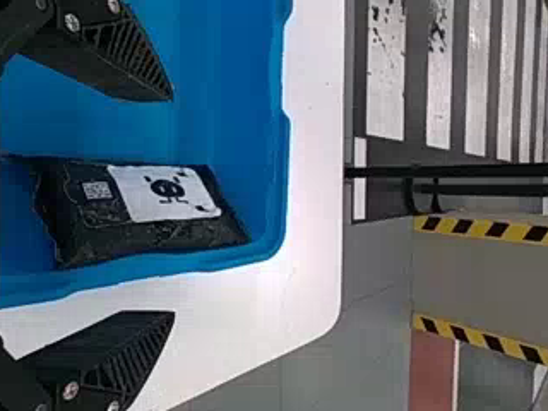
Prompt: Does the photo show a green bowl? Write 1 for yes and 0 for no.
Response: 0

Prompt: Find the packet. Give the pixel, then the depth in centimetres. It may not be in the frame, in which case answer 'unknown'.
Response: (134,226), 24.3 centimeters

